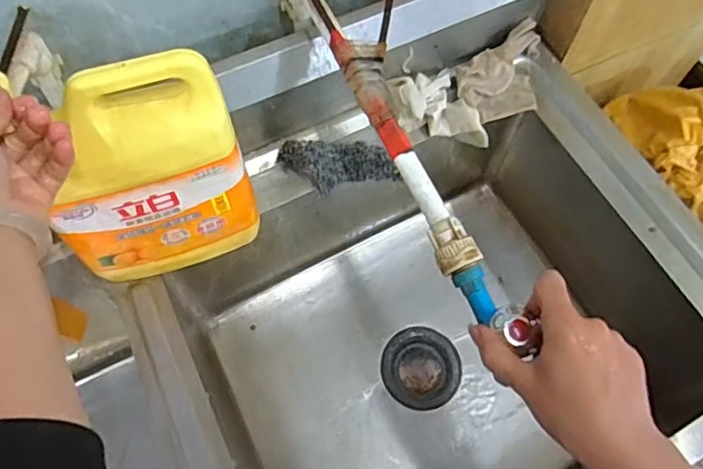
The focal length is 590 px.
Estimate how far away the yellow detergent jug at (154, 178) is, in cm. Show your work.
Edges: (154, 53), (154, 275)
Real size ≈ 20.8 cm
Apparent size = 275 - 53 = 222 px
Distance from the camera = focal length · real size / apparent size = 590 · 20.8 / 222 = 55.3 cm
